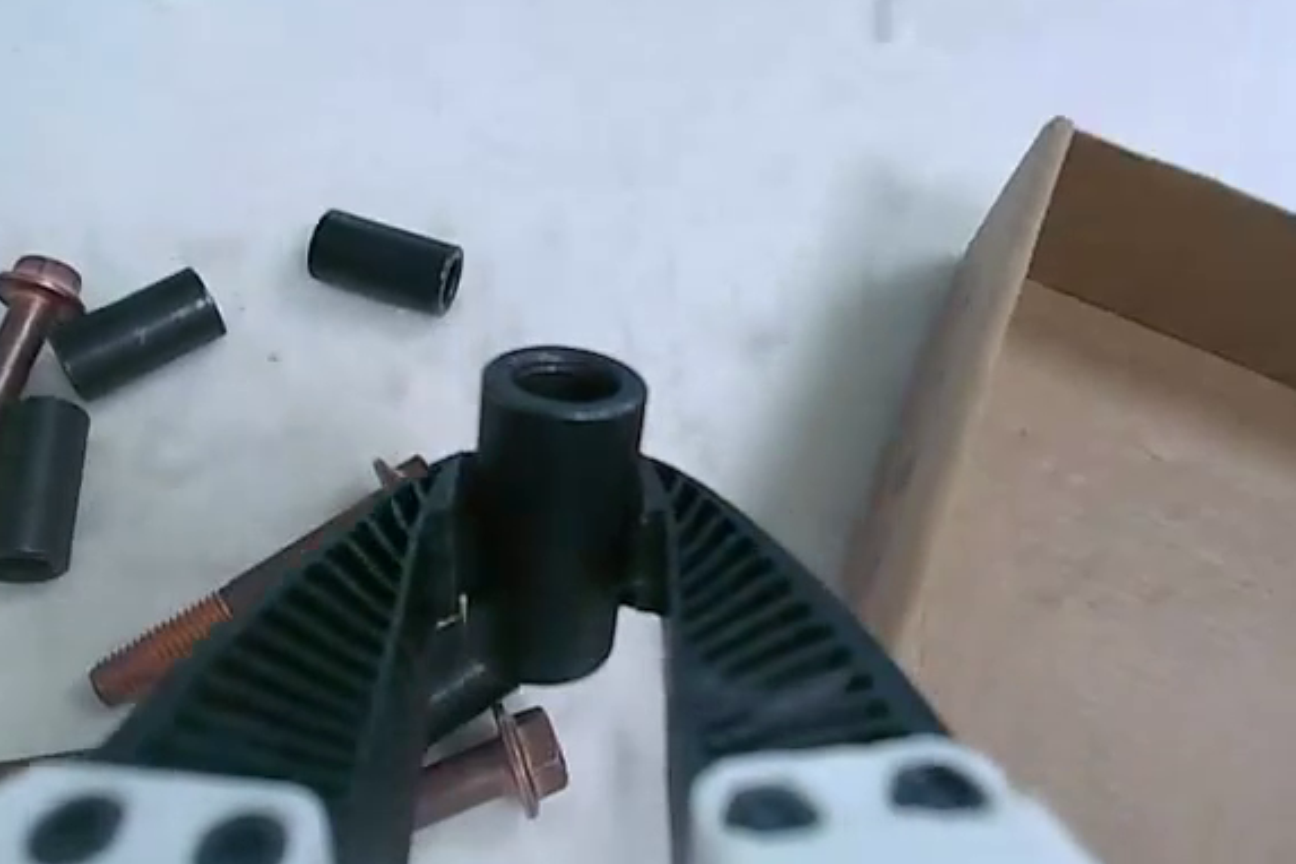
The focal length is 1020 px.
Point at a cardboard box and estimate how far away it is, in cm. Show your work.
Location: (1118, 539)
Opposite edges: (1070, 127), (1070, 824)
Size in the image = 824 − 127 = 697 px
Physical size ≈ 14.9 cm
Depth = focal length × physical size ÷ size in the image = 1020 × 14.9 ÷ 697 = 21.8 cm
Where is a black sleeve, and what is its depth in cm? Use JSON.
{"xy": [559, 469], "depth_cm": 11.8}
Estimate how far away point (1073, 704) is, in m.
0.214
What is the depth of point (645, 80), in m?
0.311
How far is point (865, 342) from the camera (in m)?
0.262
